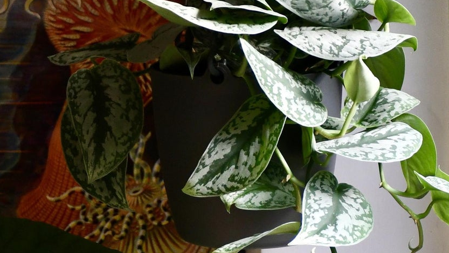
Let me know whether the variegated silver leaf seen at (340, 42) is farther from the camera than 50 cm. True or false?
true
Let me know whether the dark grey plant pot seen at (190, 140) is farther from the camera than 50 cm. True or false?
true
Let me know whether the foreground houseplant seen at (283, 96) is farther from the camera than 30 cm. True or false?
true
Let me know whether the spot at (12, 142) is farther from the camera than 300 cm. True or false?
false
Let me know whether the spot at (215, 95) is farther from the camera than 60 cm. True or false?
true
